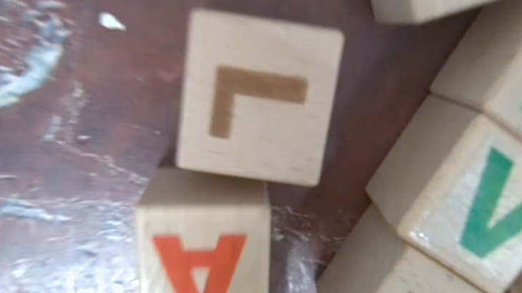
1. Can you estimate how wide the cube near (259, 66) actually is? A rough figure will do. Tell me briefly.
About 30mm.
2. Tell me the distance from the camera to the cube near (259, 66). A rough figure will do. Tell me briefly.
Maybe 95mm.
